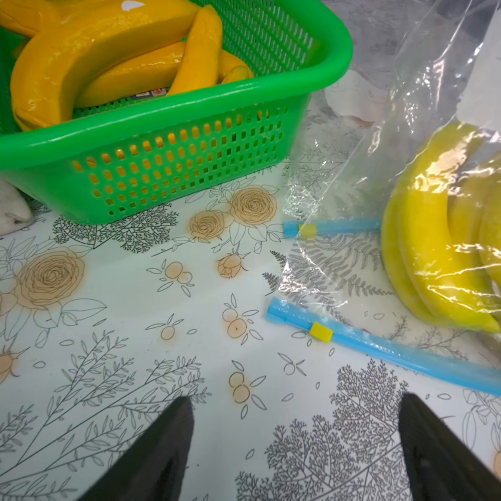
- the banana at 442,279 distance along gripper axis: 8.2 centimeters
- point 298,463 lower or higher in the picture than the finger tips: lower
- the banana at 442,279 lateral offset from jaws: right by 9.1 centimeters
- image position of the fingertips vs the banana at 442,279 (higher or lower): lower
